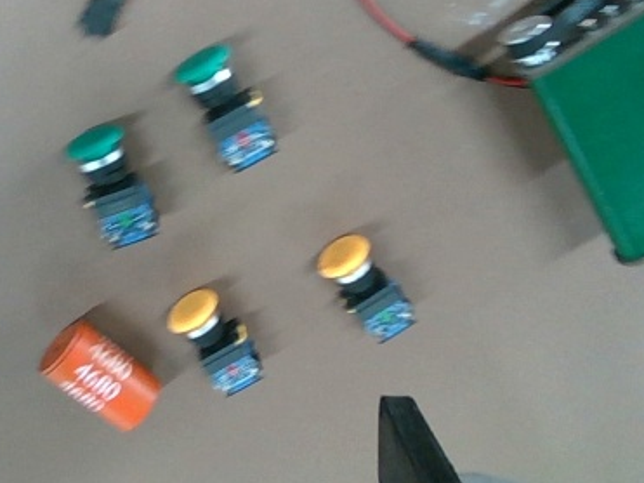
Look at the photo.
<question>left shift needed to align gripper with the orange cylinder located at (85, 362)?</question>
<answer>Yep</answer>
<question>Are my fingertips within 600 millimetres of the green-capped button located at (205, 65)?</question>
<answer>Yep</answer>
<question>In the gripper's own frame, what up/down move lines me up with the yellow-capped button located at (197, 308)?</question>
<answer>72 millimetres down</answer>
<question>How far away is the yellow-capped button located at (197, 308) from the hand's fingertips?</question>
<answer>Around 323 millimetres</answer>
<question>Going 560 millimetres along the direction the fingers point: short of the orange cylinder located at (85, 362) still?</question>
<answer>Nope</answer>
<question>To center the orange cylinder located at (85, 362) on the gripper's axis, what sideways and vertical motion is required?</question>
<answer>91 millimetres left; 108 millimetres down</answer>
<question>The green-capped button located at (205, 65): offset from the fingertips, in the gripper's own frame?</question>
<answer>4 millimetres left; 99 millimetres up; 267 millimetres forward</answer>
